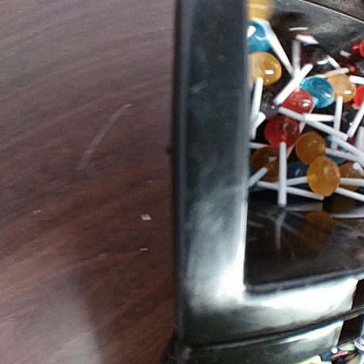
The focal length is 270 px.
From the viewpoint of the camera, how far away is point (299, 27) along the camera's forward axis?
11.8 cm

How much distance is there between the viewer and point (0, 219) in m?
0.14

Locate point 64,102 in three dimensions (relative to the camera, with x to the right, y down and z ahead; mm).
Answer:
(-76, -52, 157)

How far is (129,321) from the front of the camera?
6.60 inches

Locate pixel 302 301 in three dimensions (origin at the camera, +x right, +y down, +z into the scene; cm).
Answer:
(2.2, 2.2, 4.2)

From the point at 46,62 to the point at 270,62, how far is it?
0.455 feet

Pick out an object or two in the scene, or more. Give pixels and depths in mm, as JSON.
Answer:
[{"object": "black tray", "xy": [208, 193], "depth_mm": 36}]

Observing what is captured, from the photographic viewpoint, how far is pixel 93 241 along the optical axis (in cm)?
16.1

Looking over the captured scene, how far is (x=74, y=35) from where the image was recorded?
0.16m

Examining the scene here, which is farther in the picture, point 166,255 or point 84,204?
point 166,255

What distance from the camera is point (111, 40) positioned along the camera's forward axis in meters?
0.17

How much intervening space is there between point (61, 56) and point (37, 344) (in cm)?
19.1

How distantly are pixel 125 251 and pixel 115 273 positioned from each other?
0.02 m

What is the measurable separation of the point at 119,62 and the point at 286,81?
11.7 centimetres

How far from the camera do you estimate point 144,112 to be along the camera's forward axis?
0.597 feet

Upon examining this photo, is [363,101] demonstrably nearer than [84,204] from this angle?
Yes

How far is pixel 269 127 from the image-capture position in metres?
0.11

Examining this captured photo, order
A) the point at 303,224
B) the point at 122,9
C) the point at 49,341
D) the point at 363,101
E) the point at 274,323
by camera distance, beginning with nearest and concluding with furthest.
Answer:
the point at 274,323, the point at 303,224, the point at 363,101, the point at 49,341, the point at 122,9
